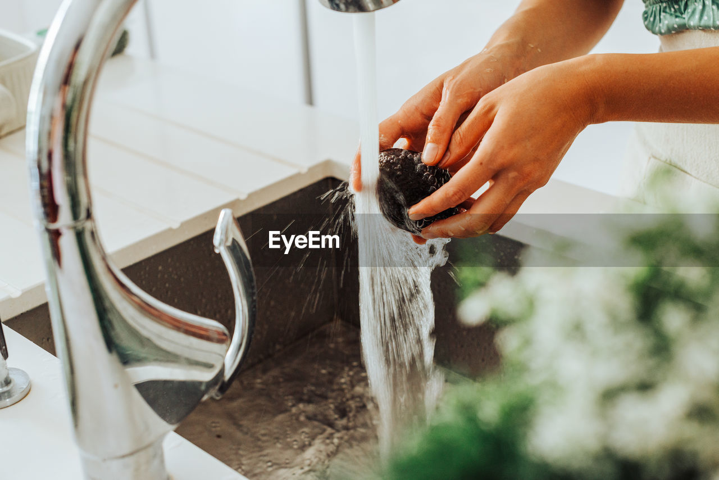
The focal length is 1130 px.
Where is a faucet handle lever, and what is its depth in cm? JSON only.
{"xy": [241, 292], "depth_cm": 62.8}
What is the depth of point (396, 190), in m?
0.814
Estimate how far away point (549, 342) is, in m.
0.913
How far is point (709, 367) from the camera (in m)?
0.846
